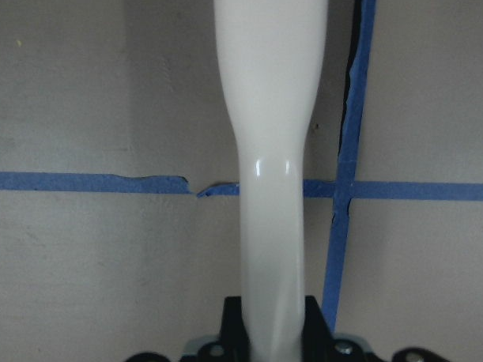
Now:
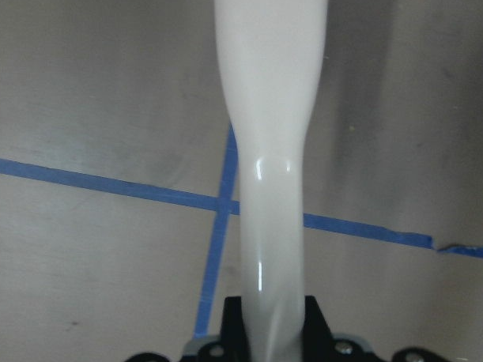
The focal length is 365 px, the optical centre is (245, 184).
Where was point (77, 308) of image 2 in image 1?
out of view
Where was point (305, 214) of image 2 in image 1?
[1, 173]
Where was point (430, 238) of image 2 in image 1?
[182, 180]
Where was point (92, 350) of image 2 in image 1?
out of view
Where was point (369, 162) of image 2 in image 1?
[58, 87]
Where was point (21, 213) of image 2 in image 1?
out of view
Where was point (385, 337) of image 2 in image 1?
[167, 315]
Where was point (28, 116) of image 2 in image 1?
out of view
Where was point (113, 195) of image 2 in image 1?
out of view
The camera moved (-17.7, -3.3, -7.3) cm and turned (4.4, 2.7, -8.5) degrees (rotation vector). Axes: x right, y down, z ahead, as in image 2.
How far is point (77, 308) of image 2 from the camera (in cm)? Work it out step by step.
Match in image 1: out of view, so can't triangulate
Depth by eye ≈ 26.8 cm
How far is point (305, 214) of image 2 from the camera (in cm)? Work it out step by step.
Match in image 1: (1, 173)
Lens distortion: small
Without the rotation = (1, 173) rotated by (-4.4, -2.7, 8.5) degrees = (-21, 163)
Disparity in x = -21 − 305 = -326 px
Pixels from centre = -21 − 245 = -266 px
Depth = (focal length × move right − pixels from centre × move ahead) / disparity = (365 × (-17.7) − (-266) × (-7.3)) / (-326) = (-6460.5 − 1941.8) / (-326) = -8402.3 / (-326) = 25.8 cm
